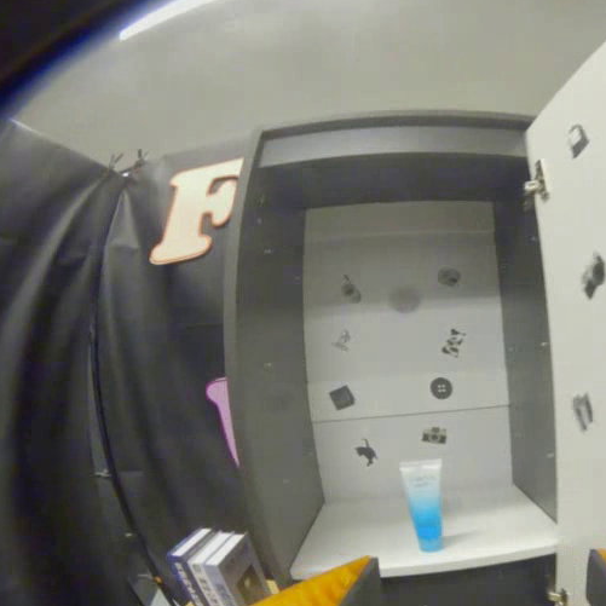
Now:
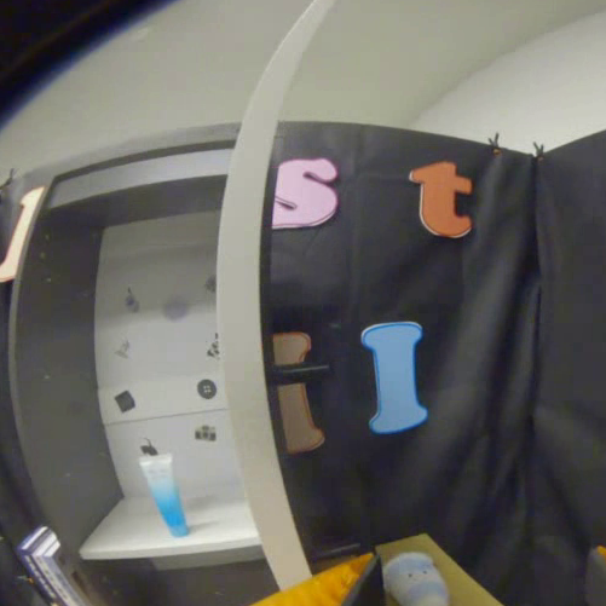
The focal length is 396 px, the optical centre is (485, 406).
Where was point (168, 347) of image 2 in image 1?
[397, 342]
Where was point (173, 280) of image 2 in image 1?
[401, 270]
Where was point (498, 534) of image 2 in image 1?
out of view
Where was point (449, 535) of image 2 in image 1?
out of view
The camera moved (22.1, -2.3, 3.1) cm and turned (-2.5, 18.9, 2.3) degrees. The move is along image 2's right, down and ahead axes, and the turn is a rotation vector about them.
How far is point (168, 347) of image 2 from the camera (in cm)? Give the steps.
Match in image 1: (397, 342)
Lens distortion: too large to triangulate
Estimated depth ≈ 57.2 cm
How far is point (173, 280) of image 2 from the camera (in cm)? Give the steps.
Match in image 1: (401, 270)
Lens distortion: too large to triangulate
Estimated depth ≈ 56.0 cm
